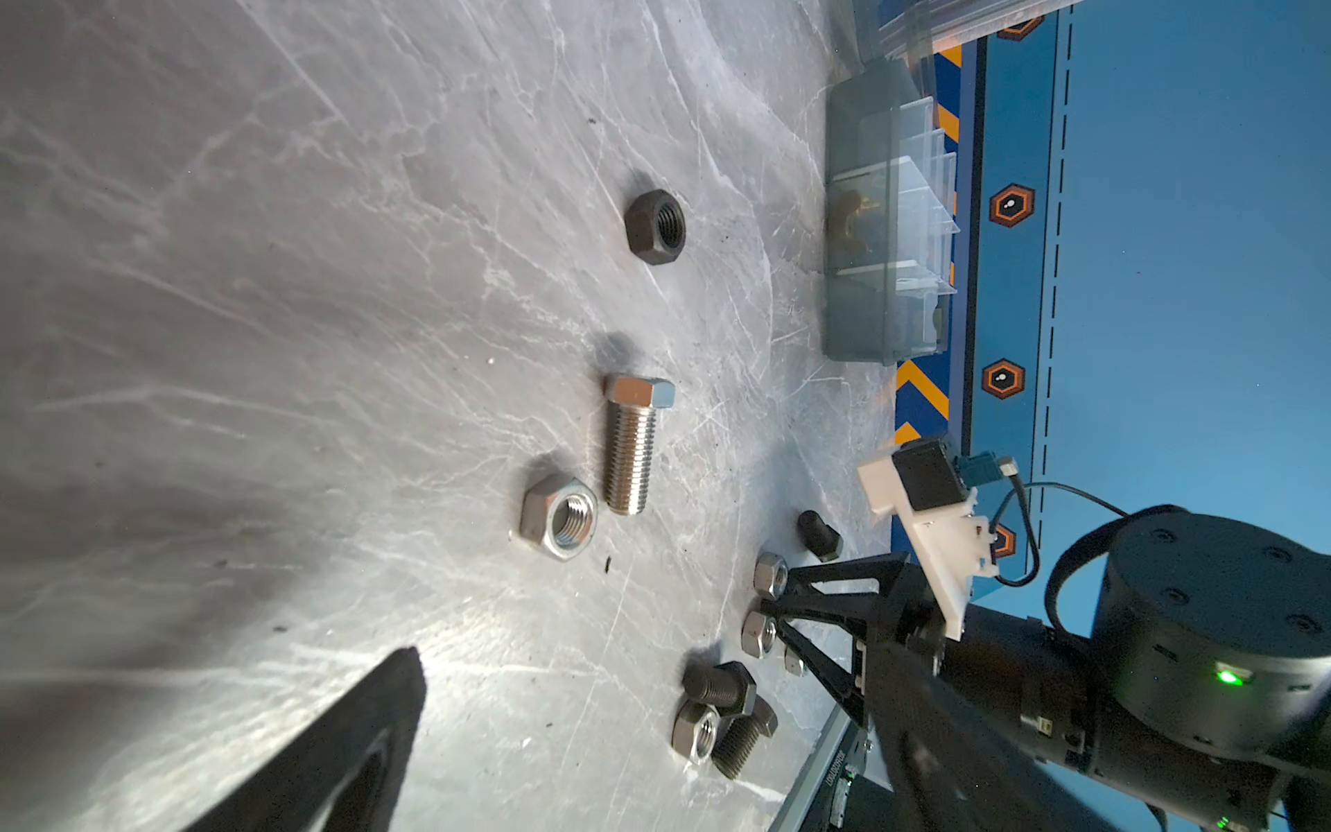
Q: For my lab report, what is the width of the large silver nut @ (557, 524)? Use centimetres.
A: I'd say 2.7 centimetres.
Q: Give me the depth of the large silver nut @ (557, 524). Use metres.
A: Somewhere near 0.155 metres.
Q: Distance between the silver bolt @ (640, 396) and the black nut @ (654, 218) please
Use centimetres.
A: My estimate is 6.5 centimetres.
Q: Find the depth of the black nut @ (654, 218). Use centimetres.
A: Somewhere near 17.9 centimetres.
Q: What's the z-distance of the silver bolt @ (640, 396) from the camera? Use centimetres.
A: Somewhere near 16.8 centimetres.
